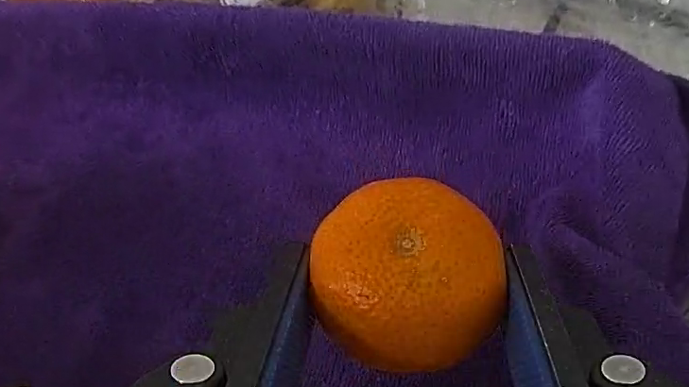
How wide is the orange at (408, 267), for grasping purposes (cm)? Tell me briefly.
I'd put it at 4 centimeters.

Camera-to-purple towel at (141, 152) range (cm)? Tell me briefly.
19 centimeters from the camera.

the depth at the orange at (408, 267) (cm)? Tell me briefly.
About 10 centimeters.

